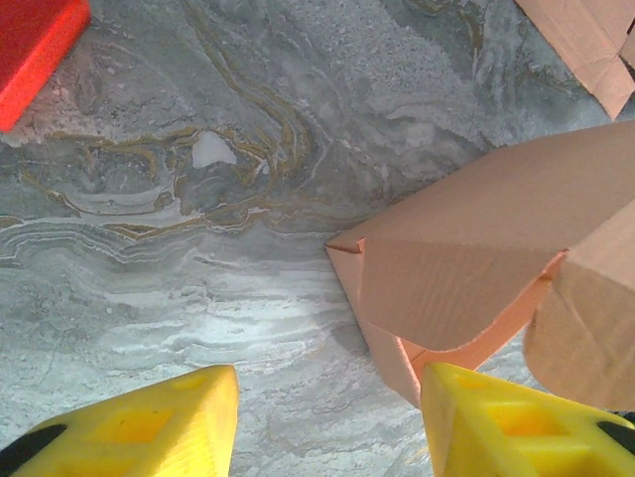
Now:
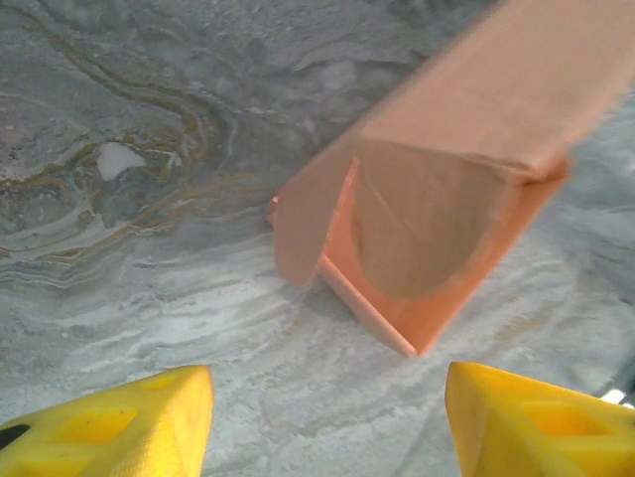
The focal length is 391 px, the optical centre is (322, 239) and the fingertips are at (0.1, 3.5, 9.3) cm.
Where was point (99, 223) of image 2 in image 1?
[176, 207]
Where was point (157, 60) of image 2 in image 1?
[277, 66]
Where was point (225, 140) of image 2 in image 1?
[312, 163]
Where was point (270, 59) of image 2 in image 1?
[371, 100]
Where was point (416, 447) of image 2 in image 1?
out of view
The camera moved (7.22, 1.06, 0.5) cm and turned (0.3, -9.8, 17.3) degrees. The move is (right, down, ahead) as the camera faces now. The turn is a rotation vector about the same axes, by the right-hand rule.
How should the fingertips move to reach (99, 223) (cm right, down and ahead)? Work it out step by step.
Match in image 1: (176, 207)
Lens distortion: small
With the camera's turn undone = (176, 207) rotated by (-0.3, 9.8, -17.3) degrees = (245, 243)
Parallax in x = 245 − 99 = 146 px
Pixels from centre = 245 − 322 = -77 px
Depth = (focal length × move right − pixels from centre × move ahead) / parallax = (391 × 7.22 − (-77) × 0.5) / 146 = (2823.02 − (-38.5)) / 146 = 2861.52 / 146 = 19.6 cm
Right of the camera = (x − centre x) × depth / focal length = (99 − 322) × 19.6 / 391 = -11.2 cm
Down from the camera = (y − centre y) × depth / focal length = (223 − 239) × 19.6 / 391 = -0.8 cm
Offset = (right, down, depth) − fingertips = (-11.2, -0.8, 19.6) − (0.1, 3.5, 9.3) = (-11.3, -4.3, 10.3) cm
Between the fingers? no
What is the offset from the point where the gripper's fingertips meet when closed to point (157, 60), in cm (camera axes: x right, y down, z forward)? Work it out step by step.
Match in image 1: (277, 66)
Lens distortion: small
With the camera's turn undone = (277, 66) rotated by (-0.3, 9.8, -17.3) degrees = (295, 82)
Parallax in x = 295 − 157 = 138 px
Pixels from centre = 295 − 322 = -27 px
Depth = (focal length × move right − pixels from centre × move ahead) / parallax = (391 × 7.22 − (-27) × 0.5) / 138 = (2823.02 − (-13.5)) / 138 = 2836.52 / 138 = 20.6 cm
Right of the camera ≈ -8.8 cm
Down from the camera ≈ -9.5 cm
Offset = (right, down, depth) − fingertips = (-8.8, -9.5, 20.6) − (0.1, 3.5, 9.3) = (-8.9, -13.0, 11.3) cm
Between the fingers? no
